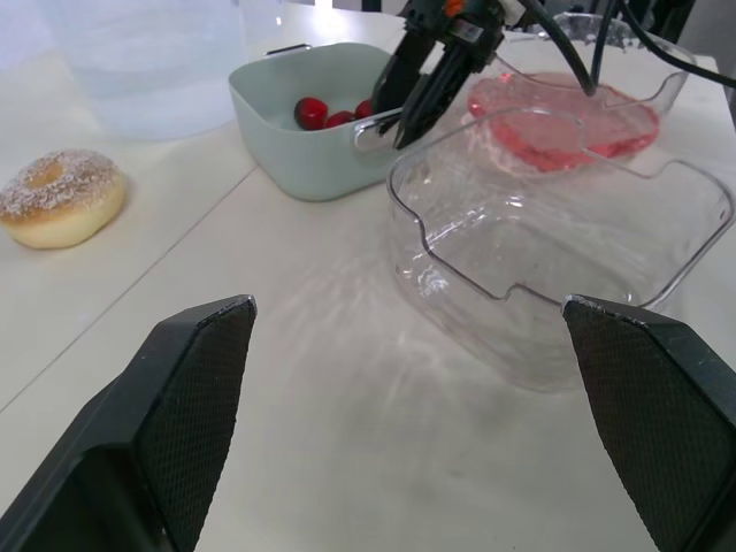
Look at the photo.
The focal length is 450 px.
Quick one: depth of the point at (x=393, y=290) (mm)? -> The depth is 285 mm.
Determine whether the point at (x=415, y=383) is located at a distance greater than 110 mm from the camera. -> Yes
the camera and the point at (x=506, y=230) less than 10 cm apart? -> No
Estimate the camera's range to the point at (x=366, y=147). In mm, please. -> Its depth is about 324 mm.
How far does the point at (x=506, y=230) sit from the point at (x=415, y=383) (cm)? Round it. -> It comes to 14 cm.
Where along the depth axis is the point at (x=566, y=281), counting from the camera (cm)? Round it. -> Roughly 30 cm from the viewpoint.
